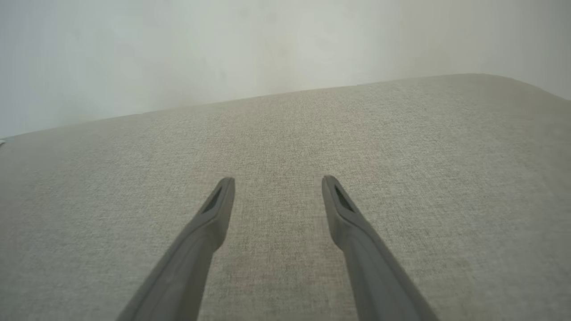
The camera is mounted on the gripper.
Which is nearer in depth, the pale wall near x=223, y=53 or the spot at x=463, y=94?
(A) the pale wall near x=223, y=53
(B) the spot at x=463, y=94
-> B
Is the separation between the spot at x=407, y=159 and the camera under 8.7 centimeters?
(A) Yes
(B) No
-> B
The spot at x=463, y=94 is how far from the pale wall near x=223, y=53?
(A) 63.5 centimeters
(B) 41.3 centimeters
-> B
